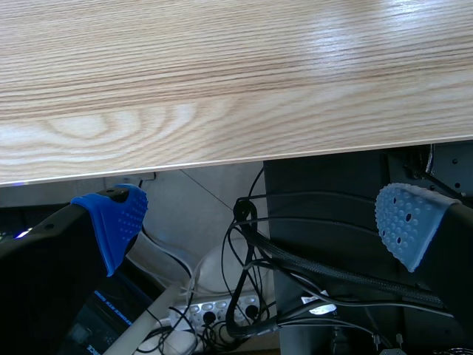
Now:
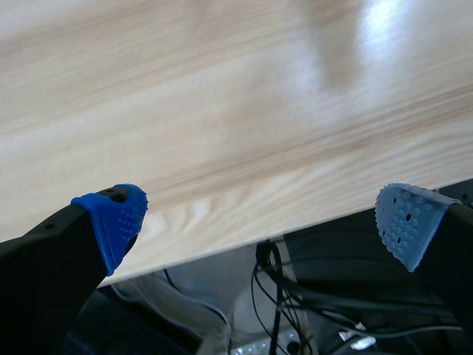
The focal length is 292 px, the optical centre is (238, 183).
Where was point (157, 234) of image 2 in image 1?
[128, 132]
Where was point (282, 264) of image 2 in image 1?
[258, 220]
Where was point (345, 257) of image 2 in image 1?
[323, 224]
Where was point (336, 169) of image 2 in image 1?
[345, 96]
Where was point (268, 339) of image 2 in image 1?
[229, 298]
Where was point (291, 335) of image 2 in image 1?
[252, 300]
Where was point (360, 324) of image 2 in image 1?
[324, 291]
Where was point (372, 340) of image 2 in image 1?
[332, 307]
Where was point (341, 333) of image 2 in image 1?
[303, 298]
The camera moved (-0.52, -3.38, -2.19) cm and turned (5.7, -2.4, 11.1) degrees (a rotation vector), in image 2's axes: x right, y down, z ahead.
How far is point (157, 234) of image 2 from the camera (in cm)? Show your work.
Same point in image 1: (128, 132)
Lens distortion: small
Without the rotation = (128, 132) rotated by (-5.7, 2.4, -11.1) degrees = (138, 182)
Parallax in y = 182 - 234 = -52 px
Pixels from centre = 182 - 183 = -1 px
Depth = (focal length * move down - pixels from centre * move ahead) / parallax = (292 * (-3.38) - (-1) * (-2.19)) / (-52) = (-986.96 - 2.19) / (-52) = -989.15 / (-52) = 19.0 cm
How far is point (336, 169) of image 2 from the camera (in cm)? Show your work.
Same point in image 1: (345, 96)
Lens distortion: small
Without the rotation = (345, 96) rotated by (-5.7, 2.4, -11.1) degrees = (340, 106)
Parallax in y = 106 - 169 = -63 px
Pixels from centre = 106 - 183 = -77 px
Depth = (focal length * move down - pixels from centre * move ahead) / parallax = (292 * (-3.38) - (-77) * (-2.19)) / (-63) = (-986.96 - 168.63) / (-63) = -1155.59 / (-63) = 18.3 cm
